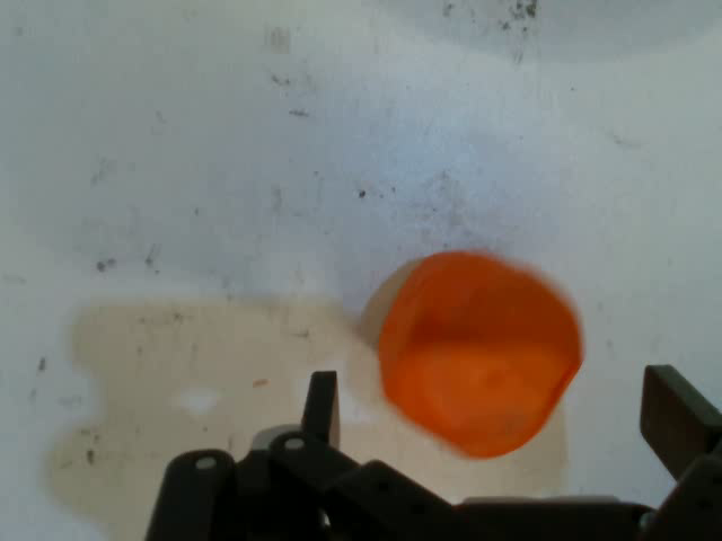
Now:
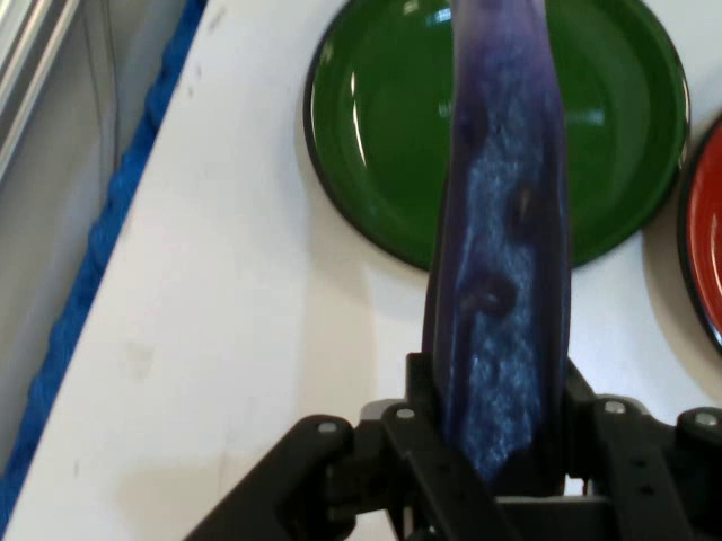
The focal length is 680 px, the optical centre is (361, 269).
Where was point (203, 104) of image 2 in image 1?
out of view
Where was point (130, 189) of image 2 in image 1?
out of view
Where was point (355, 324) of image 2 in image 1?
out of view
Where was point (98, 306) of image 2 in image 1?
out of view
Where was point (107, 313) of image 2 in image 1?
out of view
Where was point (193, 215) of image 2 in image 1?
out of view
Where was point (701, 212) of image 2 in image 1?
out of view
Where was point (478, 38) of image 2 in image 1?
out of view
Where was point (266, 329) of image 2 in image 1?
out of view
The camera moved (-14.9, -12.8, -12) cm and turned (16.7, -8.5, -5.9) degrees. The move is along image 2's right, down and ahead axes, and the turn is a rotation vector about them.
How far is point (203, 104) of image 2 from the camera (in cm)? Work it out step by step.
Same point in image 1: out of view, so can't triangulate
Estimated depth ≈ 44.4 cm
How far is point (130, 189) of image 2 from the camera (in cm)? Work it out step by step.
Same point in image 1: out of view, so can't triangulate
Estimated depth ≈ 64.4 cm
